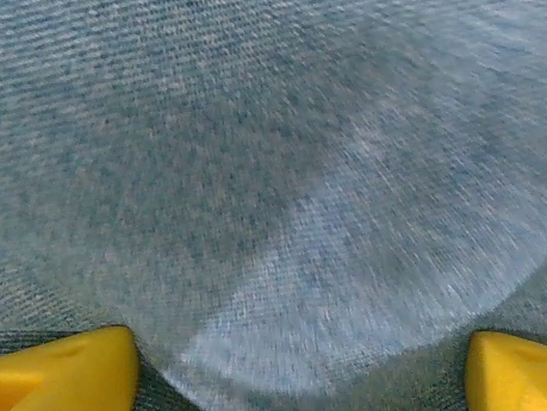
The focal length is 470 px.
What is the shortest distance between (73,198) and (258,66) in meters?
0.041

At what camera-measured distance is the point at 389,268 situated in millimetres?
87

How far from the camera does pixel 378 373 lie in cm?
8.9

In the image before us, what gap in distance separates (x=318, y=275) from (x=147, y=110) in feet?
0.141

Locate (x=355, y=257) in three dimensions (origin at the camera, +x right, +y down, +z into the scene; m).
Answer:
(0.015, 0.010, 0.087)

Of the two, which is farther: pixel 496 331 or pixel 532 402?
pixel 496 331

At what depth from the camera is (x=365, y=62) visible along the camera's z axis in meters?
0.082

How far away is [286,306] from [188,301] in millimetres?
18

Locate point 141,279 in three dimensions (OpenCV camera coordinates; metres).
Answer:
(-0.025, 0.014, 0.089)

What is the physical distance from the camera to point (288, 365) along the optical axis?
0.090m

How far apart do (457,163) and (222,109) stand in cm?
4.3

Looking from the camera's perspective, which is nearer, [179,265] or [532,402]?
[532,402]

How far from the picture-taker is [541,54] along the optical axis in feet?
0.263

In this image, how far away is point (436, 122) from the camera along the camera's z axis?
82 millimetres

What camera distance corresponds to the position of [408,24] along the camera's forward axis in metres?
0.081

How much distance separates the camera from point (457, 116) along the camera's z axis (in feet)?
0.269

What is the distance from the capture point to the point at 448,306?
0.087 metres

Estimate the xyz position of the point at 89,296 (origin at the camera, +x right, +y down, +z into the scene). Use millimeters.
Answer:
(-34, 17, 89)

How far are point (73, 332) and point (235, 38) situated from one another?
61 millimetres
